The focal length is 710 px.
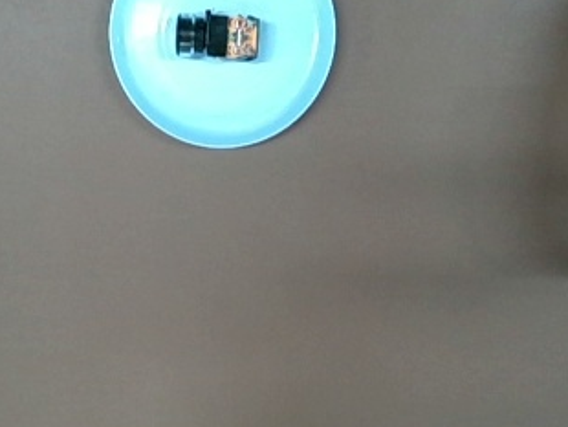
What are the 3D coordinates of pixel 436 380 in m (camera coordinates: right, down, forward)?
(0.140, 0.153, 0.665)

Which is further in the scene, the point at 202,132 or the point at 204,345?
the point at 204,345

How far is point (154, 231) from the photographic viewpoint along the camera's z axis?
0.625 meters

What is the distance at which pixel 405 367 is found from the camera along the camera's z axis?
26.02 inches

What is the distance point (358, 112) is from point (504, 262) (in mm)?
188

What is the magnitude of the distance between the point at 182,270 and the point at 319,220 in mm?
130

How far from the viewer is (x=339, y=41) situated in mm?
603

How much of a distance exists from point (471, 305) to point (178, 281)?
0.265m

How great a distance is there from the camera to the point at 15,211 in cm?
61.4

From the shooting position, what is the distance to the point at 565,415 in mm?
678

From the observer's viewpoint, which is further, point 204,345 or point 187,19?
point 204,345

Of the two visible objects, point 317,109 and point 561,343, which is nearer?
point 317,109

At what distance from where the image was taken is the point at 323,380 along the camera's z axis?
2.163 feet

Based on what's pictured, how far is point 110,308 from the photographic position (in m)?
0.636

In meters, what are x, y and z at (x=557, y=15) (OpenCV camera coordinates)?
(0.227, -0.165, 0.608)

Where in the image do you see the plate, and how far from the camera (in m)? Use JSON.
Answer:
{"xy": [224, 103], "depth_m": 0.603}

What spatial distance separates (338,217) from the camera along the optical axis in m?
0.631

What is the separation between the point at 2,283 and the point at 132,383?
151 millimetres
